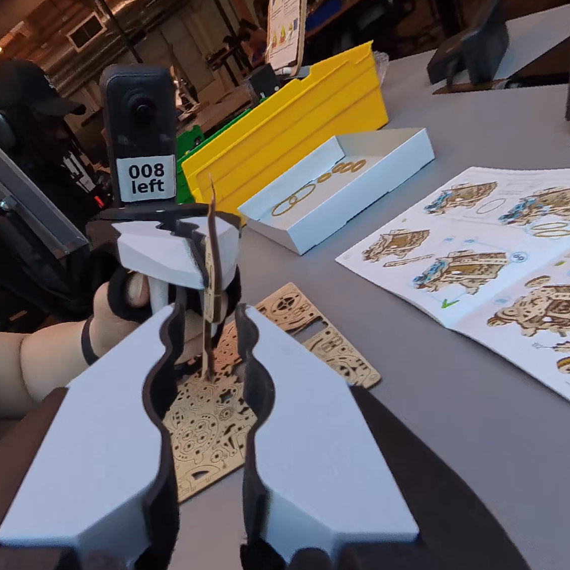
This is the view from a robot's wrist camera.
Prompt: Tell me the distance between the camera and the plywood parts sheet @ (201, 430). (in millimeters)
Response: 284 millimeters

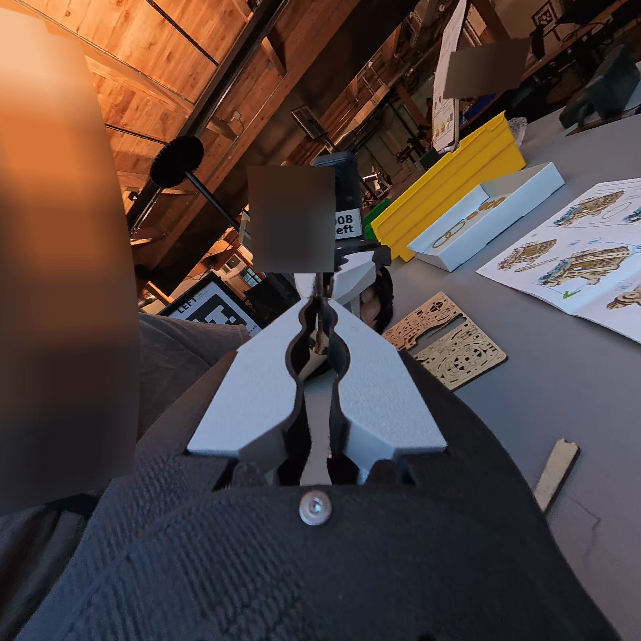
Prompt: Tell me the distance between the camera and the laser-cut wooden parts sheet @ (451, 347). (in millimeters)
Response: 254 millimeters

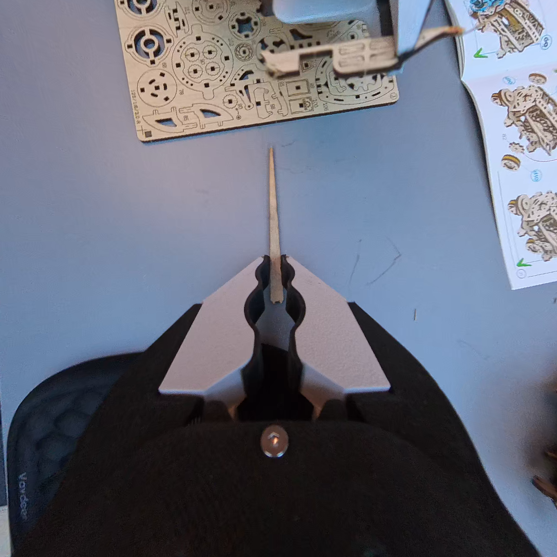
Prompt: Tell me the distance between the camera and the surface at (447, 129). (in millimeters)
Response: 165 millimeters

